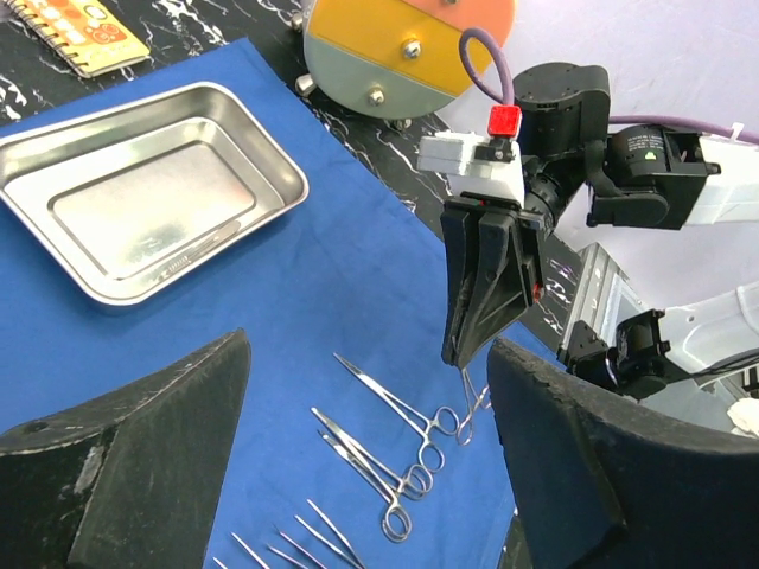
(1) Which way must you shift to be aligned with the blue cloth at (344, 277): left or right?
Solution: left
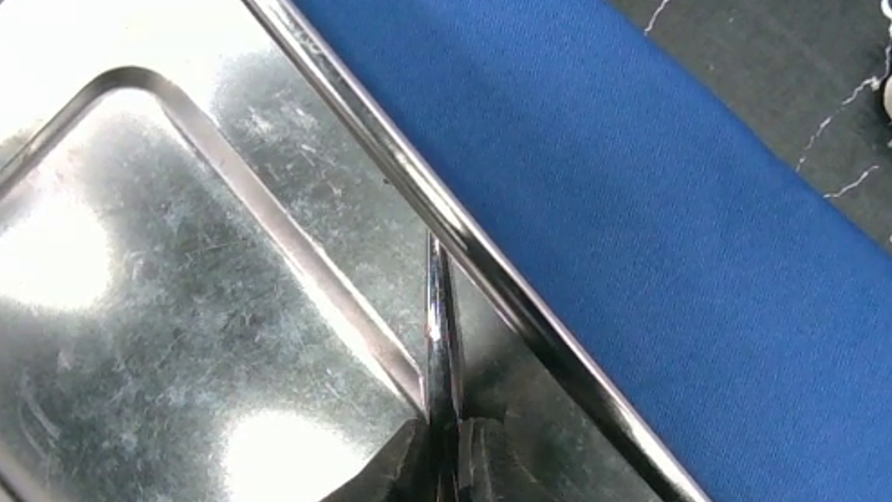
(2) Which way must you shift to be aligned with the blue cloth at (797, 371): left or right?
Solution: right
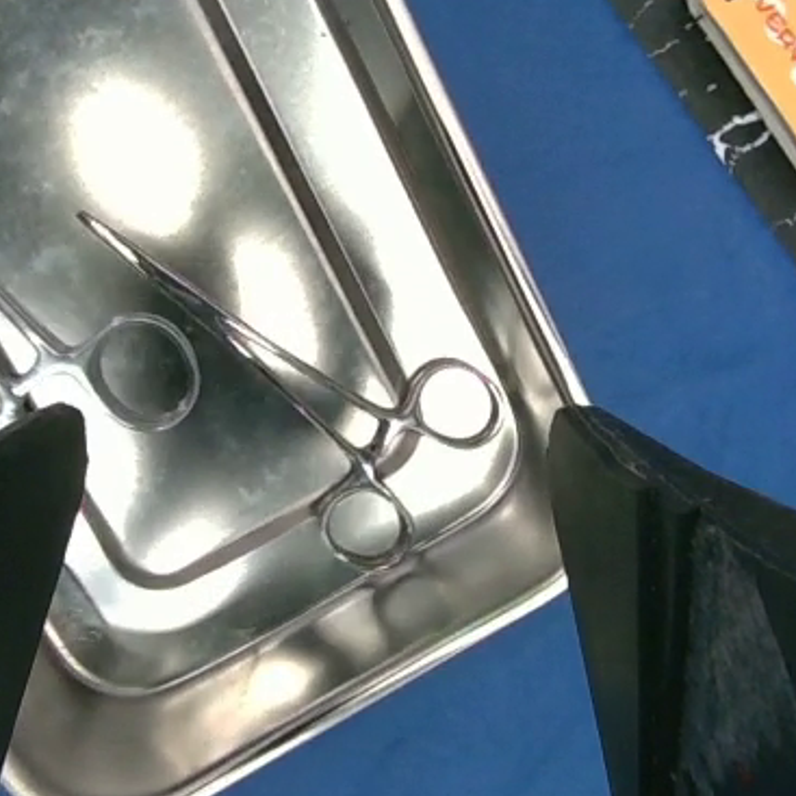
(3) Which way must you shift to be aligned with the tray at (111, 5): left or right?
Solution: left
